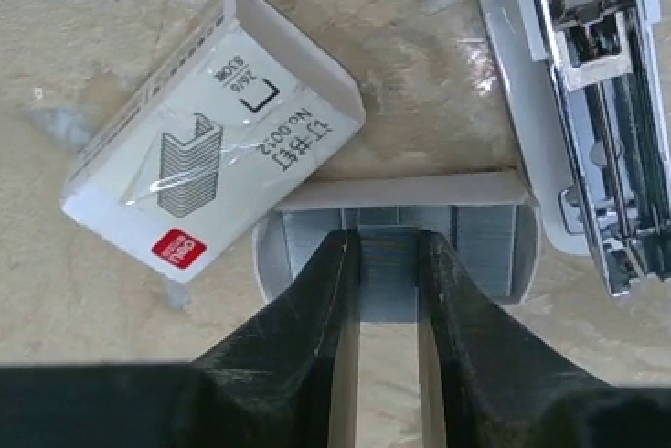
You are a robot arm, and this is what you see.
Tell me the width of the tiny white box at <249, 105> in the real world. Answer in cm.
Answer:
~3cm
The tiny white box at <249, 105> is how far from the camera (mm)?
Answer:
~128mm
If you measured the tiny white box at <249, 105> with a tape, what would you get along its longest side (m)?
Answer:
~0.06m
